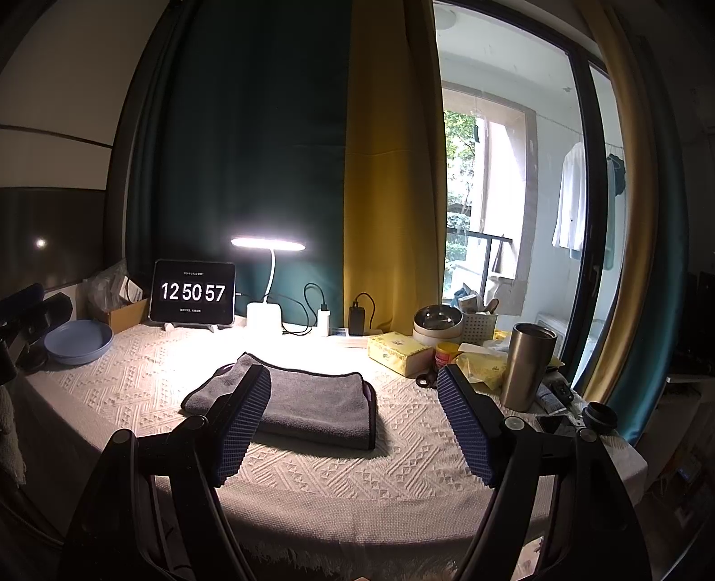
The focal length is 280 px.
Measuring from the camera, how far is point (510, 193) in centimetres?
222.3

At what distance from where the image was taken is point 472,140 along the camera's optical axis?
2.213 meters

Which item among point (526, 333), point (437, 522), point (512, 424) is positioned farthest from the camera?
point (526, 333)

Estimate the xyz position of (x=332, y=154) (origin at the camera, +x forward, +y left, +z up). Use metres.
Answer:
(0.656, 0.064, 0.349)

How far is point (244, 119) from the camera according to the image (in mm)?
628

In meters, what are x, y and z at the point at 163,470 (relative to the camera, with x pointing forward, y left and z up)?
(0.054, 0.058, -0.054)

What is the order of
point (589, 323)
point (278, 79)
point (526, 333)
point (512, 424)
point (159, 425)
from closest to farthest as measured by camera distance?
1. point (512, 424)
2. point (159, 425)
3. point (526, 333)
4. point (278, 79)
5. point (589, 323)

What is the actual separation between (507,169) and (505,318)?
1.420 meters

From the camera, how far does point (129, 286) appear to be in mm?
546

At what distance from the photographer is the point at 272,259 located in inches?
28.63

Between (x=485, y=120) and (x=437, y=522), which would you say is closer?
(x=437, y=522)

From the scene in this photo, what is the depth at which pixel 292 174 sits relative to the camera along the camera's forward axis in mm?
663

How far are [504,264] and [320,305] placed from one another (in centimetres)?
217.4

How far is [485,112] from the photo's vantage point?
78.76 inches

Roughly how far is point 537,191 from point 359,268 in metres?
2.185

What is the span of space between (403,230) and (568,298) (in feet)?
7.610

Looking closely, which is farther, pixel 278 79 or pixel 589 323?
pixel 589 323

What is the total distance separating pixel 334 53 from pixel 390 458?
0.936 metres

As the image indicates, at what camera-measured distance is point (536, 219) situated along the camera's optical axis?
80.32 inches

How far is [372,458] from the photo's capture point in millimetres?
324

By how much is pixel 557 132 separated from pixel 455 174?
1.139 metres

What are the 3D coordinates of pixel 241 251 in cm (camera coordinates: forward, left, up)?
(73.8, 33.0, 11.0)
